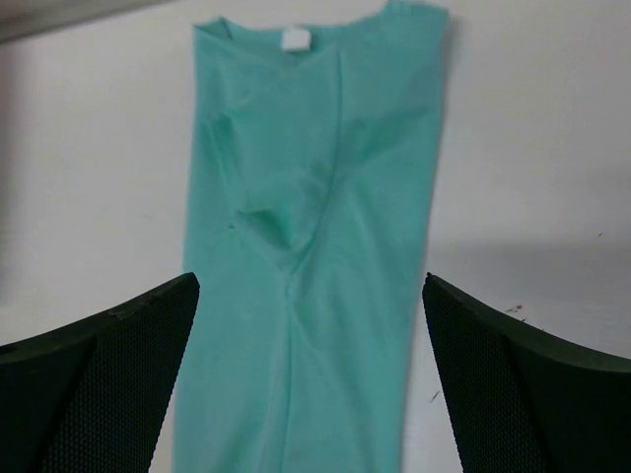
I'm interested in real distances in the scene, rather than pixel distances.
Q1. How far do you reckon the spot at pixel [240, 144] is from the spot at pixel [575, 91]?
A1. 26.5 cm

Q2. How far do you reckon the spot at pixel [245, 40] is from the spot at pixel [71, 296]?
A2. 32.8 cm

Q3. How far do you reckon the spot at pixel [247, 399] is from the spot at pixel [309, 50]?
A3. 30.9 cm

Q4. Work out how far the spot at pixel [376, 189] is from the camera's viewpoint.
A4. 30.6 cm

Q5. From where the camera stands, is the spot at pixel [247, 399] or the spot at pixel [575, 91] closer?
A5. The spot at pixel [575, 91]

